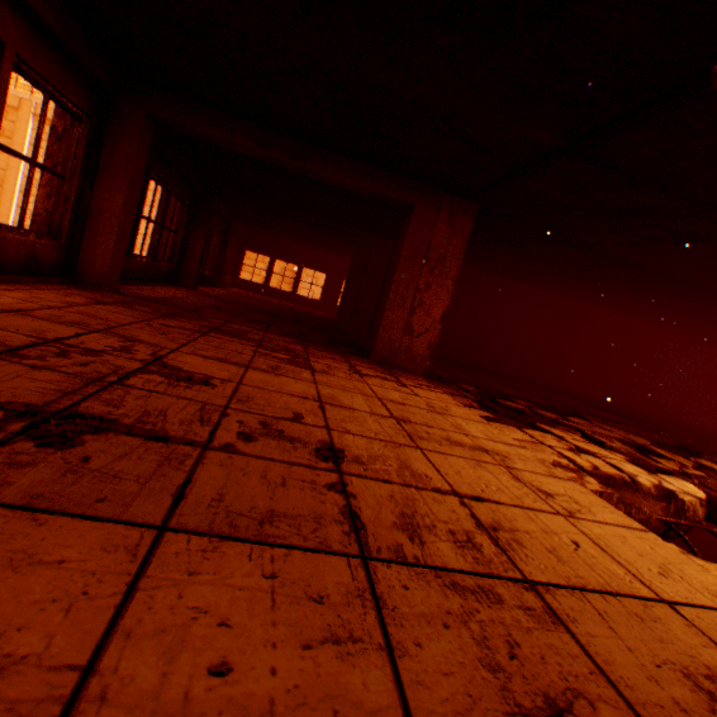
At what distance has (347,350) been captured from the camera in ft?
21.2

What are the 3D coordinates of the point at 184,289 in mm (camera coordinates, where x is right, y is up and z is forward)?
(-4090, 1647, 9558)

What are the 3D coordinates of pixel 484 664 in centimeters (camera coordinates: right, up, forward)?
(28, -69, 93)

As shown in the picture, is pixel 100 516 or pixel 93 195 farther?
pixel 93 195

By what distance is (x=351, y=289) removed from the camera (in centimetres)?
1083

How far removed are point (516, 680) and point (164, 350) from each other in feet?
9.46

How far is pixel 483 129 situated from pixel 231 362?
3177 mm

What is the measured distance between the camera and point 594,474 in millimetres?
3395

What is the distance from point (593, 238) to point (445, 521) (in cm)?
616

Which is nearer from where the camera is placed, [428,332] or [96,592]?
[96,592]

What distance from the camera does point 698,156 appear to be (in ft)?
10.5

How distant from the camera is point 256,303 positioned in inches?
476

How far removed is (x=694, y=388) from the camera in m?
13.2

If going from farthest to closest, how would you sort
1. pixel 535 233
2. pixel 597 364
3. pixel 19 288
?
pixel 597 364 > pixel 535 233 > pixel 19 288

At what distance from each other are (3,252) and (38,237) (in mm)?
645

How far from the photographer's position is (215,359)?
3225mm

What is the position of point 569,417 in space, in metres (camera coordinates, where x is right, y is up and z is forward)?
(3.26, -0.89, 6.23)

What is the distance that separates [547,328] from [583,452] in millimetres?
8731

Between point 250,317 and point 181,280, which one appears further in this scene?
point 181,280

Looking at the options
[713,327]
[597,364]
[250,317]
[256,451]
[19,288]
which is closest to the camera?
[256,451]

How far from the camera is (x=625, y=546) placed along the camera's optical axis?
5.91 feet

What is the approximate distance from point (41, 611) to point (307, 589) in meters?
0.53

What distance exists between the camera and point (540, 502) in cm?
206
